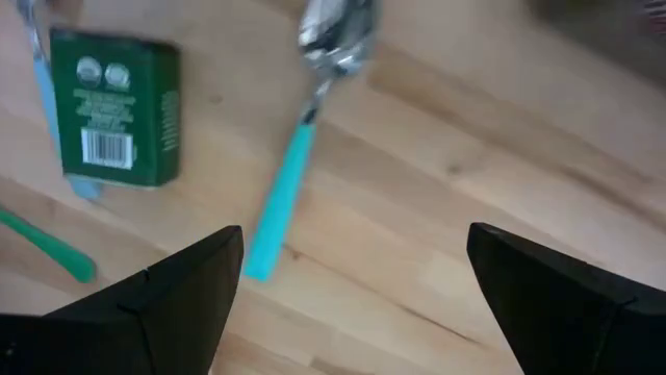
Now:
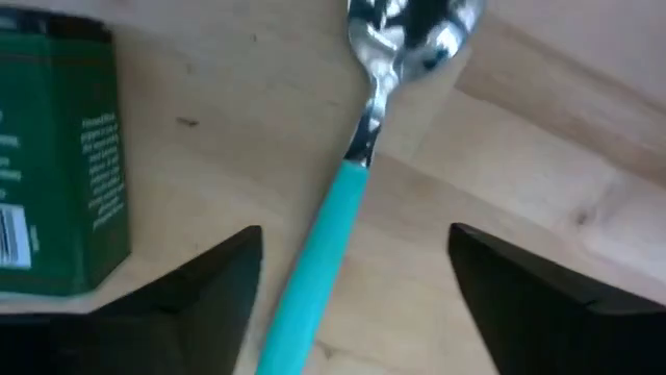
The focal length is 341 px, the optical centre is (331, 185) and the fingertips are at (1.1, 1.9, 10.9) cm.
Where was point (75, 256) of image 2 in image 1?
[153, 165]
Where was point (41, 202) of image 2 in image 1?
[141, 135]
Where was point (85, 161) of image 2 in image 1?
[162, 115]
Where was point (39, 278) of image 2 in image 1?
[134, 175]
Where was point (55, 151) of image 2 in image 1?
[150, 108]
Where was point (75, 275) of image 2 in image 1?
[152, 175]
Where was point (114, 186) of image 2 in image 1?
[174, 132]
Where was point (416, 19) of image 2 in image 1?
[341, 44]
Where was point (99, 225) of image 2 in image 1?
[164, 151]
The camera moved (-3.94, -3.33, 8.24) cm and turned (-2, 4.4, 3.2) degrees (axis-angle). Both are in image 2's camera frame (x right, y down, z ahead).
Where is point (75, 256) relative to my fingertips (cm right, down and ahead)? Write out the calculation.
Same point in image 1: (153, 165)
Lens distortion: small
With the camera's turn undone = (153, 165) rotated by (2, -4.4, -3.2) degrees = (117, 163)
Parallax in y = 163 - 256 = -93 px
Pixels from centre = 163 - 185 = -22 px
Depth = (focal length * move down - pixels from centre * move ahead) / parallax = (341 * (-3.33) - (-22) * 8.24) / (-93) = (-1135.53 - (-181.28)) / (-93) = -954.25 / (-93) = 10.3 cm
Right of the camera ~ -7.9 cm
Down from the camera ~ 2.2 cm
Offset = (right, down, depth) - fingertips = (-7.9, 2.2, 10.3) - (1.1, 1.9, 10.9) = (-9.0, 0.3, -0.6) cm
Between the fingers? no
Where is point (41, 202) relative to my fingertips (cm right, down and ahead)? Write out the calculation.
Same point in image 1: (141, 135)
Lens distortion: small
With the camera's turn undone = (141, 135) rotated by (2, -4.4, -3.2) degrees = (101, 132)
Parallax in y = 132 - 202 = -70 px
Pixels from centre = 132 - 185 = -53 px
Depth = (focal length * move down - pixels from centre * move ahead) / parallax = (341 * (-3.33) - (-53) * 8.24) / (-70) = (-1135.53 - (-436.72)) / (-70) = -698.81 / (-70) = 10.0 cm
Right of the camera ~ -8.7 cm
Down from the camera ~ 0.5 cm
Offset = (right, down, depth) - fingertips = (-8.7, 0.5, 10.0) - (1.1, 1.9, 10.9) = (-9.8, -1.4, -0.9) cm
Between the fingers? no
